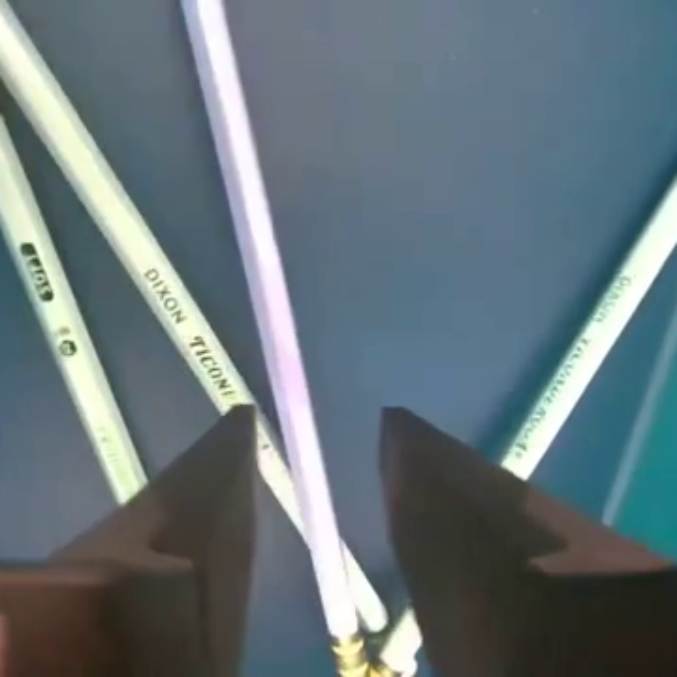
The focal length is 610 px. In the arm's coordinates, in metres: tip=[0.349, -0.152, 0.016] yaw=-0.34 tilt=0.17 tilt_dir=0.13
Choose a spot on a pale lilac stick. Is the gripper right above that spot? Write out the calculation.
Pale lilac stick: pixel (258, 283)
Spot straight below the gripper: (309, 405)
Offset right in the picture ~ -0.010 m
Offset up in the picture ~ 0.024 m
Picture right, in the arm's axes = (cos(yaw), sin(yaw)) = (cos(-0.34), sin(-0.34)) = (0.943, -0.333)
Picture up, in the arm's axes = (-sin(yaw), cos(yaw)) = (0.333, 0.943)
Move = offset right * picture right + offset up * picture up = -0.010 * (0.943, -0.333) + 0.024 * (0.333, 0.943) = (-0.001, 0.026) m
Goal = tip + move = (0.349, -0.152) + (-0.001, 0.026) = (0.348, -0.126) m
Distance to move = sqrt((-0.001)**2 + 0.026**2) = 0.026 m
Lined up (within 0.02 m)? 0.026 >= 0.02, so no
